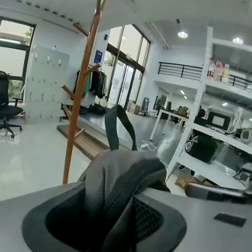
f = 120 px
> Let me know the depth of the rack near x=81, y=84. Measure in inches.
Approx. 17.8in.
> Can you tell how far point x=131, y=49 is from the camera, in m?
Approx. 5.016m.
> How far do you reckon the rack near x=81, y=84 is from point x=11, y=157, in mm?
Approx. 1629mm.
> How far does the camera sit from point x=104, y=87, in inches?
Approx. 142.3in.
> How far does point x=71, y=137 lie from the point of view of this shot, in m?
Approx. 0.516m.
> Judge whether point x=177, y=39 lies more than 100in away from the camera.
Yes.
